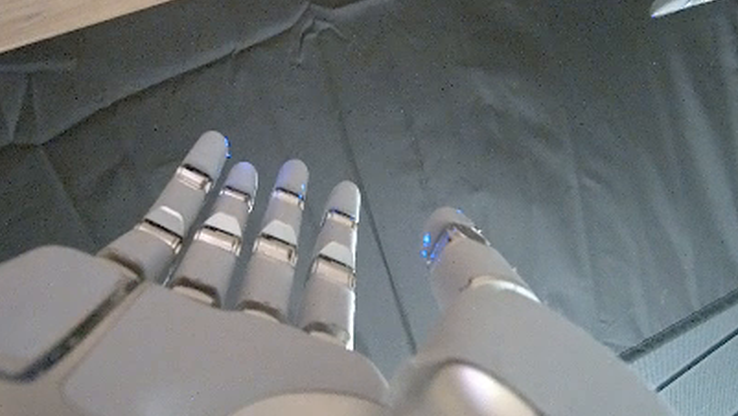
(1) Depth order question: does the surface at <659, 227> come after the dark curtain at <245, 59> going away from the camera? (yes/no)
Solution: Yes
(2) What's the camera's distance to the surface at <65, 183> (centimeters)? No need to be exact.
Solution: 46 centimeters
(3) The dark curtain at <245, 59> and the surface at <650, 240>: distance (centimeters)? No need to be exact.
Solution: 85 centimeters
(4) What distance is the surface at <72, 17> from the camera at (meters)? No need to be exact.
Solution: 0.38 meters
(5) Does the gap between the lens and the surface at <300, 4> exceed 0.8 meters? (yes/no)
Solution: No
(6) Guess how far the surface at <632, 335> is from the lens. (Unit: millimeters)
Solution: 967 millimeters
